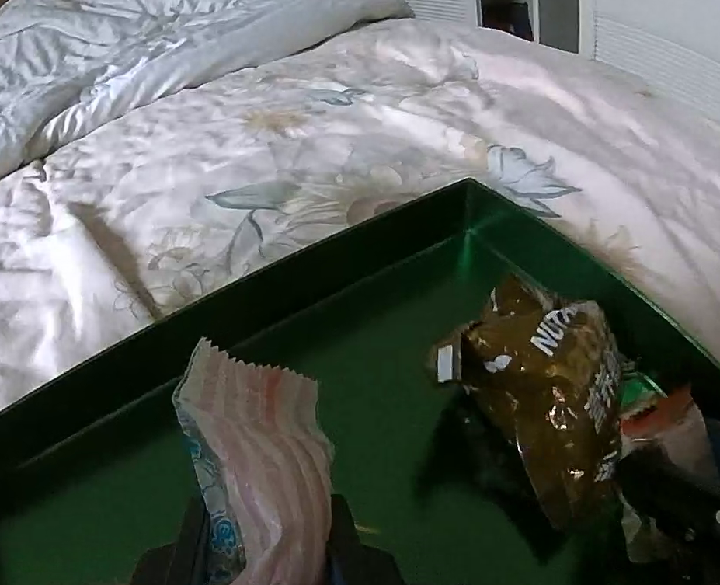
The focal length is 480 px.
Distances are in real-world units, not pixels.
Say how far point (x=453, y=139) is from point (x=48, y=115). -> Close to 51.2 centimetres.
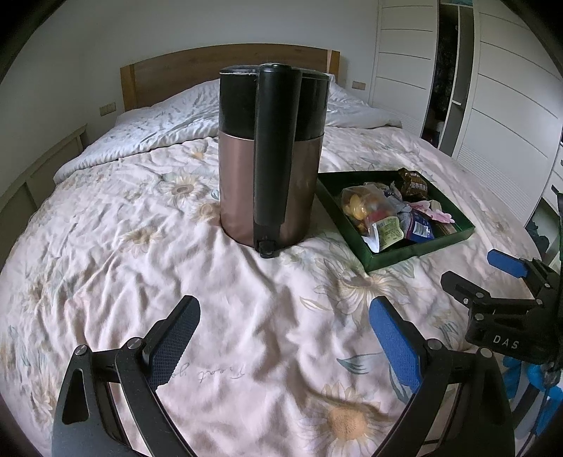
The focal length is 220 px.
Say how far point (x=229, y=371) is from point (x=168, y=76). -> Close to 185.2 centimetres.
